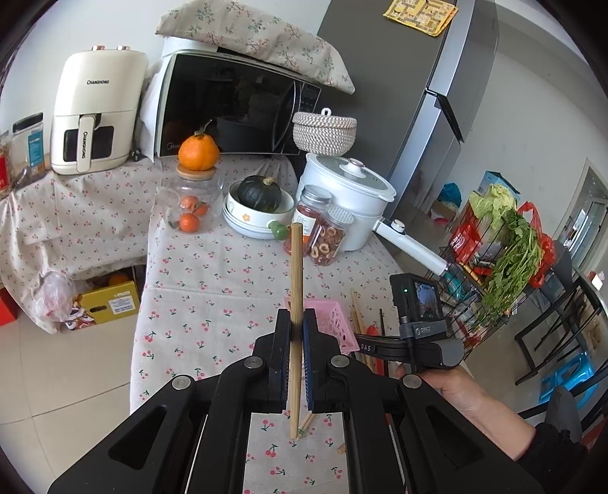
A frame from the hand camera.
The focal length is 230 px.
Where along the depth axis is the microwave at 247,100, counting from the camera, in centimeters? 48.0 centimeters.
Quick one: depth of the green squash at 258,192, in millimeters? 473 millimeters.
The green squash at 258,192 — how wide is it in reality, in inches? 3.8 inches.
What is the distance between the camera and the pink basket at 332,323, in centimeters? 29.2 centimeters.
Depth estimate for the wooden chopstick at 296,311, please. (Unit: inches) 4.7 inches.
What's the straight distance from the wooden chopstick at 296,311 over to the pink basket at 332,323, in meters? 0.187 meters.
